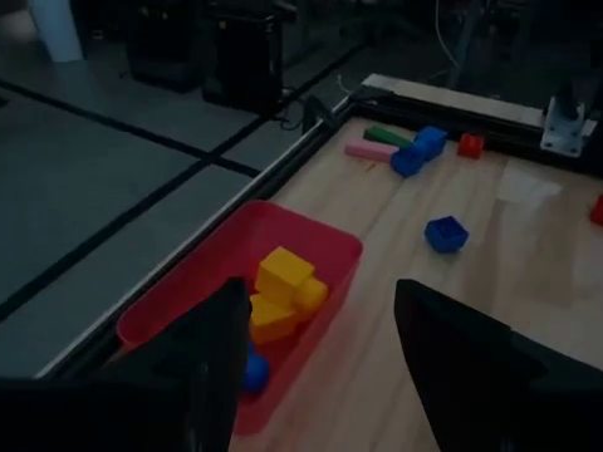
### Depth ordering question: point (47, 312) in front of point (290, 42) relative to the camera?
A. Yes
B. No
A

### I'd like the distance from the camera to point (53, 104).
A. 1.79 meters
B. 1.22 meters
C. 2.64 meters
D. 0.83 meters
C

### how far away is point (383, 363) from the camera in this shot
A. 0.35 meters
B. 0.18 meters
A

### Of point (219, 86) and point (528, 29), is the latter farther from the camera?
A. No
B. Yes
B

### What's the distance to point (121, 109) from the camera position?
A. 1.33 meters
B. 2.58 meters
C. 0.68 meters
D. 5.03 meters
B

### Roughly how far is point (47, 312) from point (290, 42) in the actual scene?
A. 5.27 meters
B. 1.47 meters
C. 2.78 meters
D. 0.77 meters
C

### Distance of point (528, 29) relative to point (121, 109)?
A. 1.86 meters
B. 1.20 meters
C. 4.50 meters
D. 2.89 meters
D

